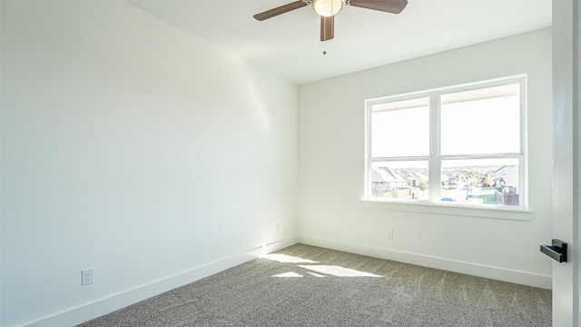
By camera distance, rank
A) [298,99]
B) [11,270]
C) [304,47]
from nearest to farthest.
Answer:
[11,270], [304,47], [298,99]

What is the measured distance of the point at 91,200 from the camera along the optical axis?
7.52 feet

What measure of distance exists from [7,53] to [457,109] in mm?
4303

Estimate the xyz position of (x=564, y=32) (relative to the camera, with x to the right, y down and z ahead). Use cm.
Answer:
(86, -41, 88)

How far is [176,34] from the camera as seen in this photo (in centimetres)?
291

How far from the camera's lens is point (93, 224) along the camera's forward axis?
2.31m

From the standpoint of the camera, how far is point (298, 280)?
3.12m

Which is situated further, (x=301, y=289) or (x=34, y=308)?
(x=301, y=289)

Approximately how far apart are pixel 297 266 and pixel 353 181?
150 cm

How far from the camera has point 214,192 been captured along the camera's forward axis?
10.9 feet

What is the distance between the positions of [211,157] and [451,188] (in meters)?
2.97

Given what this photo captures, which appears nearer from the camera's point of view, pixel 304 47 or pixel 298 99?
pixel 304 47

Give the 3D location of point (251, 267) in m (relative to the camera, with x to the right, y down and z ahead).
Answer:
(-0.49, 1.31, 3.51)

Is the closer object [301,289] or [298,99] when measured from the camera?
[301,289]

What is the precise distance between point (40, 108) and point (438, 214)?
4.08m

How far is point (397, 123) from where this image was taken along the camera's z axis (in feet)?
12.9

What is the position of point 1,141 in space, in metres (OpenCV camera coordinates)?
(-1.94, -0.15, 1.87)

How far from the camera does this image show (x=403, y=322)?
227 centimetres

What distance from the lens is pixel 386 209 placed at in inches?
152

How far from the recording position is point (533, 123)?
294 cm

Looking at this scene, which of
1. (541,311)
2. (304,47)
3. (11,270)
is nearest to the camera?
(11,270)

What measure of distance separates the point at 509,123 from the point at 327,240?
2.81m

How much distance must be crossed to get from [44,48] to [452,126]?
162 inches
